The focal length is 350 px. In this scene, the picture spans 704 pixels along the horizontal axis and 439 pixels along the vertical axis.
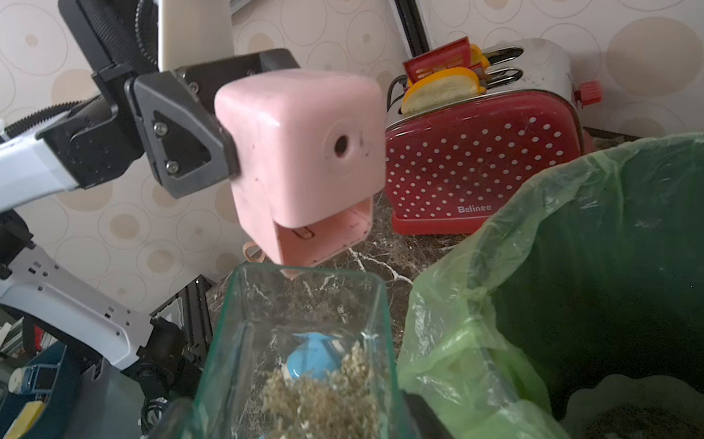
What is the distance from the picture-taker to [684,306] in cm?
28.5

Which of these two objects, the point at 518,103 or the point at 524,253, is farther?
the point at 518,103

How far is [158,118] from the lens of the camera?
173mm

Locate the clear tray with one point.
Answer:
(302, 393)

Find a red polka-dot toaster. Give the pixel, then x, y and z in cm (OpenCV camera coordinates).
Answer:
(479, 163), at (15.8, -6.8, 47.8)

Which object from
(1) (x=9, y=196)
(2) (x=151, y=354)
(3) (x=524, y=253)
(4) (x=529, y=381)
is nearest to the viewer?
(4) (x=529, y=381)

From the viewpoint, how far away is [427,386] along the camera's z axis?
0.225m

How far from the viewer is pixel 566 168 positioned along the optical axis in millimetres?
243

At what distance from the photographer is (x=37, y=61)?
523 millimetres

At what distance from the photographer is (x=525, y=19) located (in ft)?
2.080

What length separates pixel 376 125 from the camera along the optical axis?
0.451ft

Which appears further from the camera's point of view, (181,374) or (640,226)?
(181,374)

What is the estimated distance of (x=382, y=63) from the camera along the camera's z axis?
0.851 metres

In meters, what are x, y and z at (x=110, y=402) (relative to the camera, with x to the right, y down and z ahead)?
(-0.484, 0.343, 0.625)

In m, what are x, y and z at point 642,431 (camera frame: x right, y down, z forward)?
(0.235, 0.164, 0.330)

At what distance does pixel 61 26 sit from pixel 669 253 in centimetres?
82.2

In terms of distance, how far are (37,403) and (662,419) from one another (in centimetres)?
97.3

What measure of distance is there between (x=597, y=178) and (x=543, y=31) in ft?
1.606

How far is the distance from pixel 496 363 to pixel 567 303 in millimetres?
143
